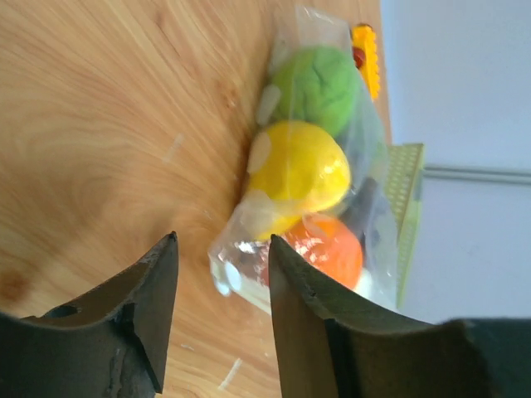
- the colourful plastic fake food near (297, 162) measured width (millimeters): 70
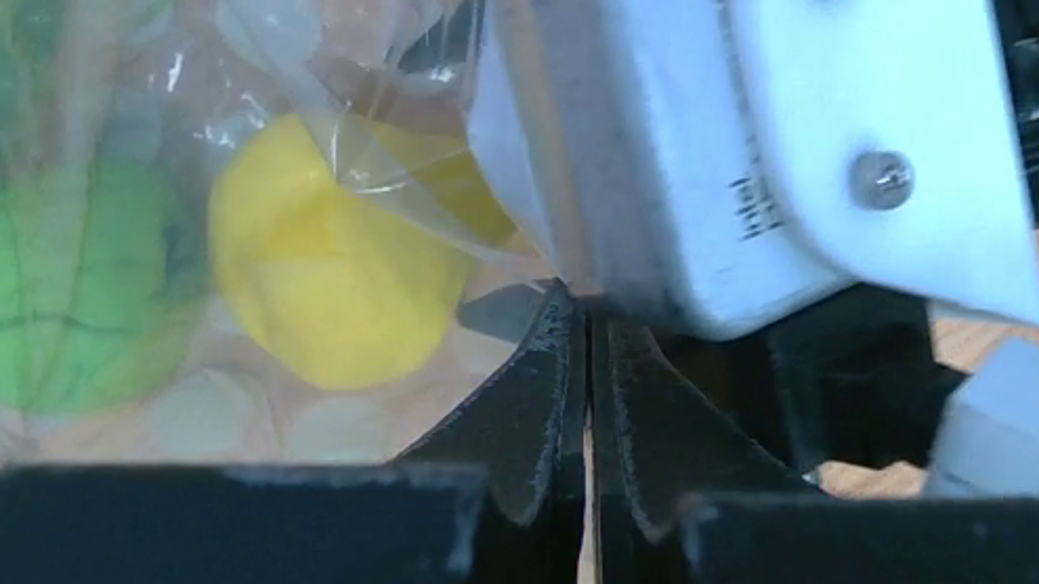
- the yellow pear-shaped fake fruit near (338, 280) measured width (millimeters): 68
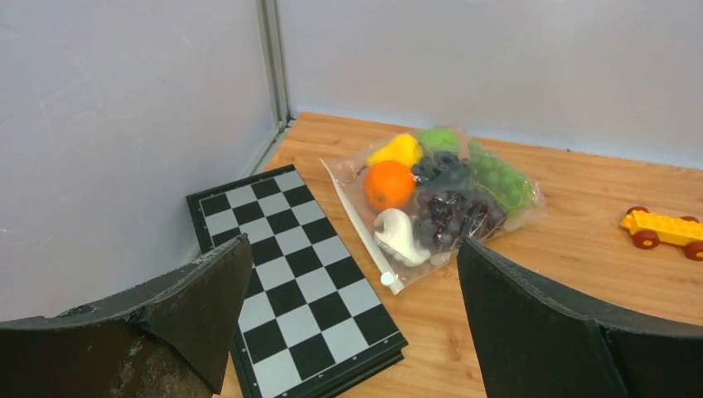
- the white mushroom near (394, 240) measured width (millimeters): 44
